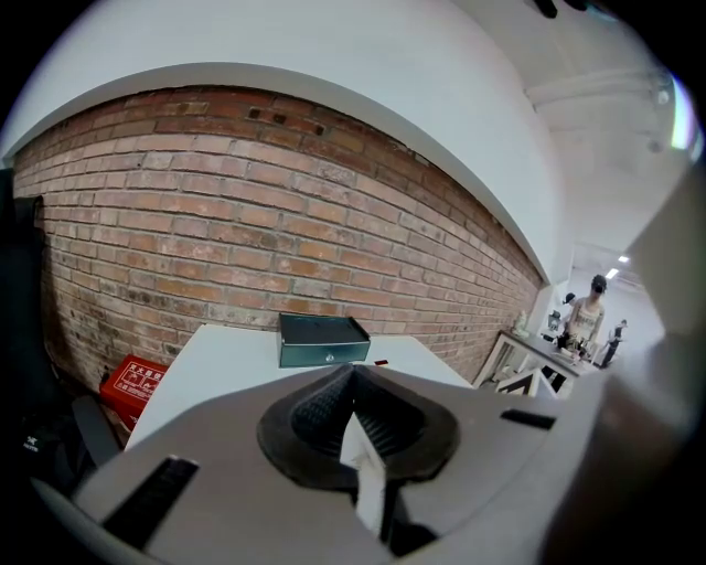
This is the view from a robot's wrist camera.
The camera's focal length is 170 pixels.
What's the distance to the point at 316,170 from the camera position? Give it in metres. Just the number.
0.414

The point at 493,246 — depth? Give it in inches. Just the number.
31.9

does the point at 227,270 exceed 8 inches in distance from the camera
yes

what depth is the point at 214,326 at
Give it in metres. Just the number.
0.414

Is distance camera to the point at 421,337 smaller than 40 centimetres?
no

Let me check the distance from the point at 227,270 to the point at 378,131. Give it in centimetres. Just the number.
63.4

